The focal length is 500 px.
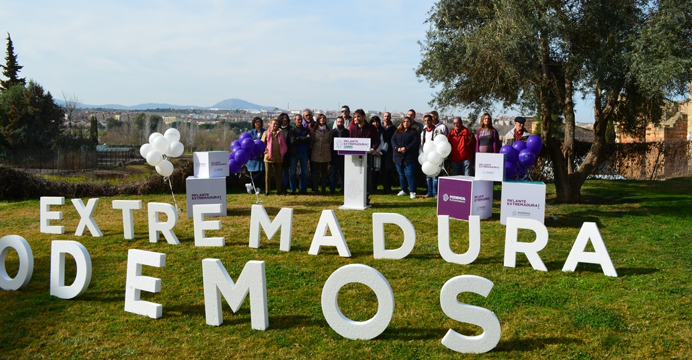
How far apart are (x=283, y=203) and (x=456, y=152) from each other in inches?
158

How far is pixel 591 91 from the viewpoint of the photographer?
10641 millimetres

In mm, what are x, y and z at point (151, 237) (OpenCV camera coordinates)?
(-2895, 857, 7422)

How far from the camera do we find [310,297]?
16.8ft

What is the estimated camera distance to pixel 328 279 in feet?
13.9

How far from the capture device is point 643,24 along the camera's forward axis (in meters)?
9.12

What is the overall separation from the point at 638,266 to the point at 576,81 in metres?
5.19

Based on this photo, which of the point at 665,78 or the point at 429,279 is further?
the point at 665,78

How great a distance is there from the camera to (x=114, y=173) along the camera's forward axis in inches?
627

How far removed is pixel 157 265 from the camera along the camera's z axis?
470cm

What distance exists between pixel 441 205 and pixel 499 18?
12.5ft

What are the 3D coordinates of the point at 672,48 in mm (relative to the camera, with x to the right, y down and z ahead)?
(5518, -2219, 8445)

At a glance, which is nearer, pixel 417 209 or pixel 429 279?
pixel 429 279

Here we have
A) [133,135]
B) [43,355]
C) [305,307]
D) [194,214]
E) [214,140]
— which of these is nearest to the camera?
[43,355]

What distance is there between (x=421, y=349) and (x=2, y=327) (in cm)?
375

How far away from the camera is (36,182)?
483 inches

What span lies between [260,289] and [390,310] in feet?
3.66

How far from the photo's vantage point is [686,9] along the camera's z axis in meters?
8.62

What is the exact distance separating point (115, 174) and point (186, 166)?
12.6 feet

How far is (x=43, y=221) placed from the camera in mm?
8320

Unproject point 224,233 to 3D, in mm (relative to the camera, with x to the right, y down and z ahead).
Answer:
(-1967, 864, 8102)

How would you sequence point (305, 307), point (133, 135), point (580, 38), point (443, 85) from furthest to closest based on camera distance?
point (133, 135) > point (443, 85) > point (580, 38) > point (305, 307)
